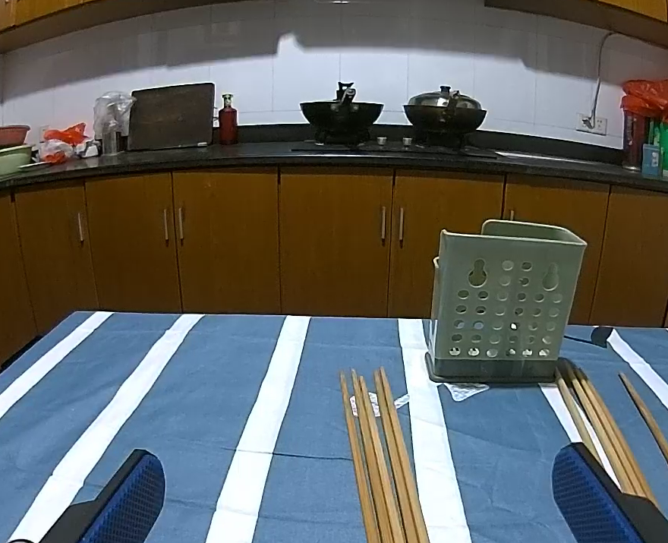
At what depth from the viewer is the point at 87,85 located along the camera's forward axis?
2.053 m

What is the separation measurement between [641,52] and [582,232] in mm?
1223

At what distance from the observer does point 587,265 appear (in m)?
1.597

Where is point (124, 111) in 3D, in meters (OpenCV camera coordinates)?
(-1.007, -0.784, 2.002)

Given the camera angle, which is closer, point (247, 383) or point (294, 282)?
point (247, 383)

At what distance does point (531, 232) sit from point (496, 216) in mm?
1204

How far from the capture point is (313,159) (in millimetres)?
1549

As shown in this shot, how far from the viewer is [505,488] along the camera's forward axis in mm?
289

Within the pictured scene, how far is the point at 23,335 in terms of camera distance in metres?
1.716

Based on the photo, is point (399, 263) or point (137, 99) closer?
point (399, 263)

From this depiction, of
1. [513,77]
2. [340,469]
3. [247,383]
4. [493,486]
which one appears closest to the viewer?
[493,486]

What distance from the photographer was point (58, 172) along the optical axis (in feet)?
5.260

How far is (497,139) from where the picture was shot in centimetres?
203.5

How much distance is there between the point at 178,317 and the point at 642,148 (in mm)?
2178

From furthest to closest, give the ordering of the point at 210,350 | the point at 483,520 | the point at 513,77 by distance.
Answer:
the point at 513,77 → the point at 210,350 → the point at 483,520

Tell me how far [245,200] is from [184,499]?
1.394 metres

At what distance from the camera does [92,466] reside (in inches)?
11.75

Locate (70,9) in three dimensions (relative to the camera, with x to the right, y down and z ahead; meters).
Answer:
(-1.186, -1.200, 1.615)

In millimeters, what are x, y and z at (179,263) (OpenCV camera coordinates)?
(-574, -38, 1680)

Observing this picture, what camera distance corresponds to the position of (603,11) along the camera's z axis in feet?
5.176

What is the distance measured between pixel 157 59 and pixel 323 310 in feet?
4.861

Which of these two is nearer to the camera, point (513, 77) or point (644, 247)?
point (644, 247)

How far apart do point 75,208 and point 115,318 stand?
1334 millimetres
